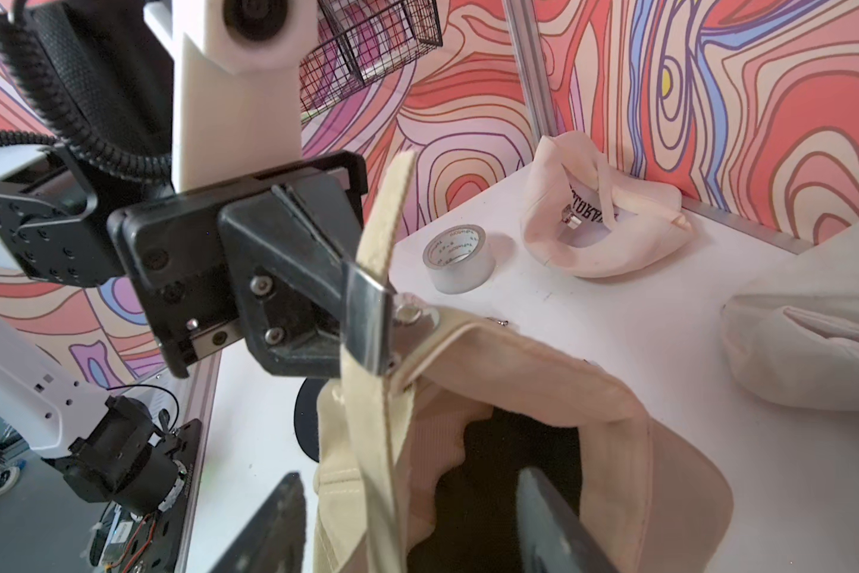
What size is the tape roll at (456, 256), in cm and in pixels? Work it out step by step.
True size ≈ 9.2 cm
Edges: (427, 270), (490, 249)
Size in pixels = √((490 − 427)² + (270 − 249)²) = 66 px
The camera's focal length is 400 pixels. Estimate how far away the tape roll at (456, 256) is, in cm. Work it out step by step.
Depth = focal length × true size ÷ size in pixels = 400 × 9.2 ÷ 66 = 55.8 cm
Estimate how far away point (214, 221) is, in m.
0.15
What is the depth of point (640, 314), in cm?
43.5
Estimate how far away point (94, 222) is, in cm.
21.7
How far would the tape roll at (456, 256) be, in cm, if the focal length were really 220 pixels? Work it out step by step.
Depth = focal length × true size ÷ size in pixels = 220 × 9.2 ÷ 66 = 30.7 cm
